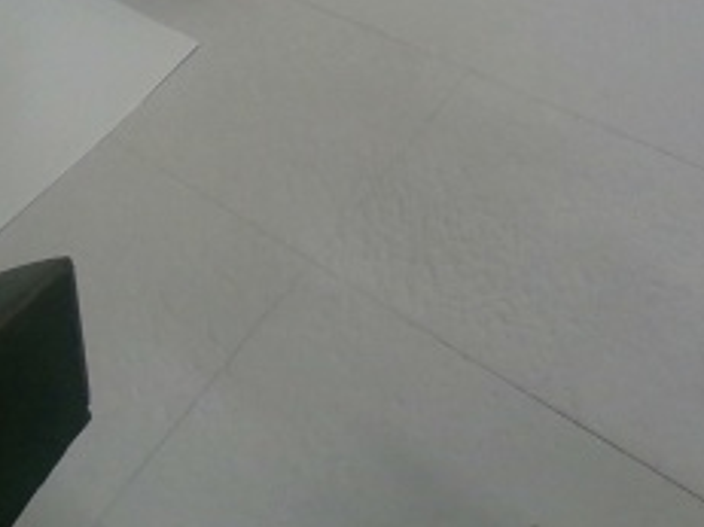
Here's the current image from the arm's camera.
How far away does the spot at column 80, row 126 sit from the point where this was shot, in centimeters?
I'd estimate 23.9 cm.
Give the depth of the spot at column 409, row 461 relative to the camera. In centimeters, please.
Approximately 17.1 cm.
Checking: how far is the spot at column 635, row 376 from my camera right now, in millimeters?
Depth: 175 mm.
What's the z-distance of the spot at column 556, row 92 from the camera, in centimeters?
Around 22.3 cm.
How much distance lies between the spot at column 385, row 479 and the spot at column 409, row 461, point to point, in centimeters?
The distance is about 0.8 cm.
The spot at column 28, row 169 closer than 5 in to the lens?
no
